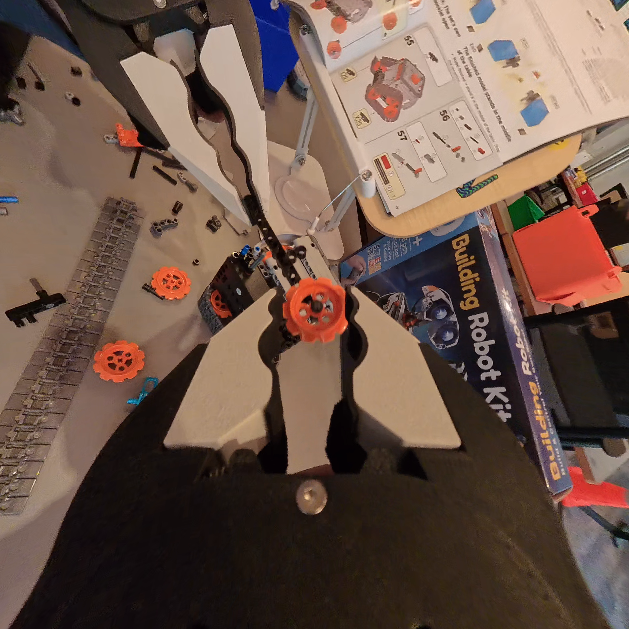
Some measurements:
[request] How much distance separates the camera from the orange wheel at (314, 309), in centimeters?
[reply] 14.6 centimeters
[request] How far away from the viewer does the spot at (188, 72) sit, in centimeters?
[reply] 16.6 centimeters
[request] does the spot at (233, 550) sit closer to the lens than the spot at (445, 157) does
True or false?
[reply] true
[request] the spot at (554, 350) further than 80 centimeters from cam
True or false?
[reply] true
[request] depth of the spot at (213, 537)
I need it in centimeters.
[reply] 4.4 centimeters
